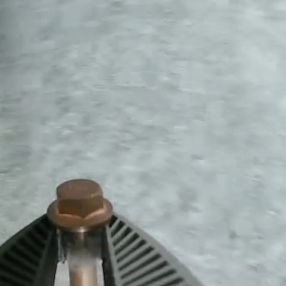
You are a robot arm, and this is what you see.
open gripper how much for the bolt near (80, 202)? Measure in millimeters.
19 mm
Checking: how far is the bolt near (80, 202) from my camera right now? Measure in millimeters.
114 mm
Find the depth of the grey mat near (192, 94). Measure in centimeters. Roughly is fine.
22 cm
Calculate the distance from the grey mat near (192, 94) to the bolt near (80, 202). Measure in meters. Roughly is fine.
0.14 m
